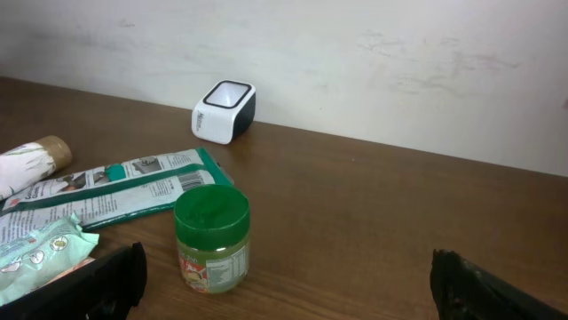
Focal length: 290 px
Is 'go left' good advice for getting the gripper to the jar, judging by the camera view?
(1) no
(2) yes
(2) yes

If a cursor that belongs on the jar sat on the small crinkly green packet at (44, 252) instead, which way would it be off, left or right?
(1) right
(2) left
(2) left

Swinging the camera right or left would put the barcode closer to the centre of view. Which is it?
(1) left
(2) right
(1) left

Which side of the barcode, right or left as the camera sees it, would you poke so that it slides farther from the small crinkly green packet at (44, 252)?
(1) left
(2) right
(1) left

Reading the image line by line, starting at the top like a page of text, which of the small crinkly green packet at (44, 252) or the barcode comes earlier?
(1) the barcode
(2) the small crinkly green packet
(1) the barcode

